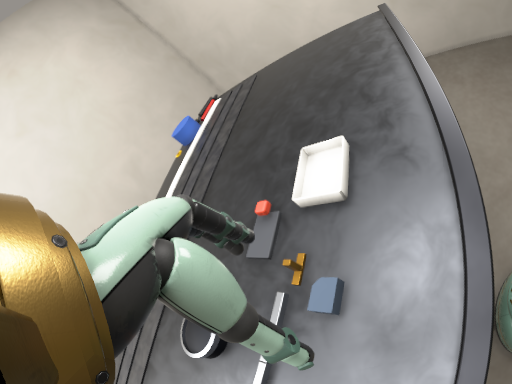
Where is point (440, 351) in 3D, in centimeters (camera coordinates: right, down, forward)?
(21.4, 18.5, 17.4)

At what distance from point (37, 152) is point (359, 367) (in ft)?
6.118

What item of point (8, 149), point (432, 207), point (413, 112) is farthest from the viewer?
point (8, 149)

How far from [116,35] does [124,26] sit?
0.160 metres

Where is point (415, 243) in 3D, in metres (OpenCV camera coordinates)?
(0.218, 0.070, 0.272)

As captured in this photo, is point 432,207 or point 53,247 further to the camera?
point 432,207

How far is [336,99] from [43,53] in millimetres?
2086

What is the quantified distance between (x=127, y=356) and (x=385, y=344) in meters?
0.737

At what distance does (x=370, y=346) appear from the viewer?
0.780 feet

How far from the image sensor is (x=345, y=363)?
24.4 cm

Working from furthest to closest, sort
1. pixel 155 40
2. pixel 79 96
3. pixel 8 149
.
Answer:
1. pixel 155 40
2. pixel 79 96
3. pixel 8 149

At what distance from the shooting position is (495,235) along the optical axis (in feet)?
2.209

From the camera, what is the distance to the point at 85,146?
137.5cm

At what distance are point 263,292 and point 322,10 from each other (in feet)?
6.486

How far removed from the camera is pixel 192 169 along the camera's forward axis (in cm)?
94.1

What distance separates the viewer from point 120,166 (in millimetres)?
1566

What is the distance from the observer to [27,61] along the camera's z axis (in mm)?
999

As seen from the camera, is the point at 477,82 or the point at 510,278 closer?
the point at 510,278

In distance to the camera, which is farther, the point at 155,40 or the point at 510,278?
the point at 155,40

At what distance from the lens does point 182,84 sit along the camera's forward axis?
6.863 feet

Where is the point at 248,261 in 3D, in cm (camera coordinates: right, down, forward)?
(-1.5, 14.1, 47.0)

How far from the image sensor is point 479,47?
106.3cm

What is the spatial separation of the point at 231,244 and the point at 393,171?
311mm
